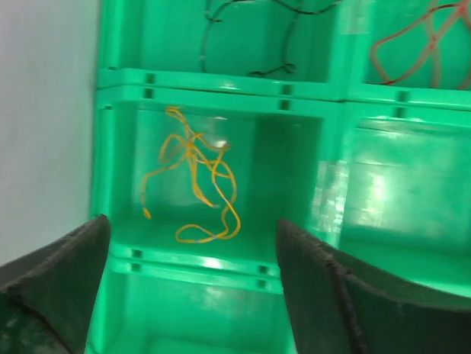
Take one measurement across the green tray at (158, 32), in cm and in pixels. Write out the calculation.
Actual span ≈ 18.1 cm
Edge pixels: (100, 49), (348, 49)
Apparent span = 348 - 100 = 248 px
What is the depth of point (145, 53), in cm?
29.1
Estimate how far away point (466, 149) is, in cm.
27.1
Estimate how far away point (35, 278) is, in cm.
8.0
